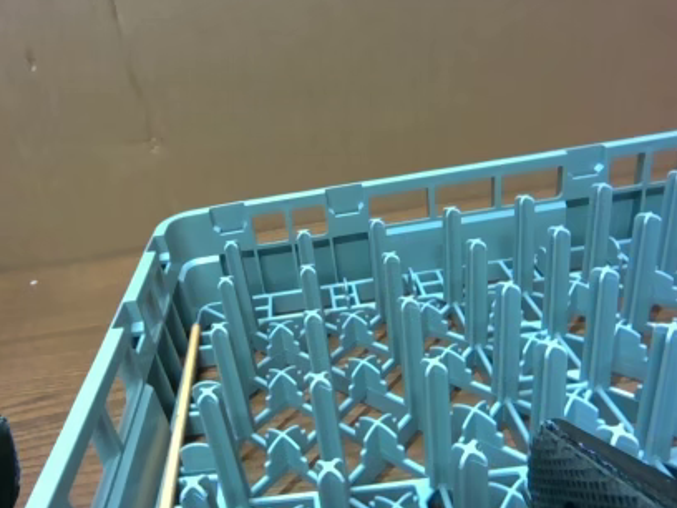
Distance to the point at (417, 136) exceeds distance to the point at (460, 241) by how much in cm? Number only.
17
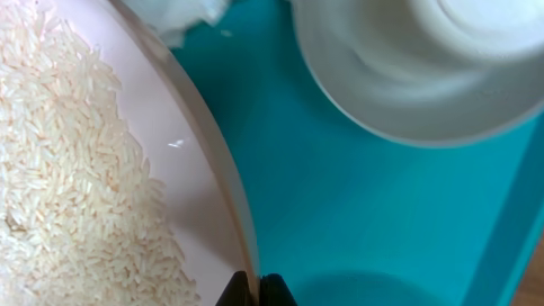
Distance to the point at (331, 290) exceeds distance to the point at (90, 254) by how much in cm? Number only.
11
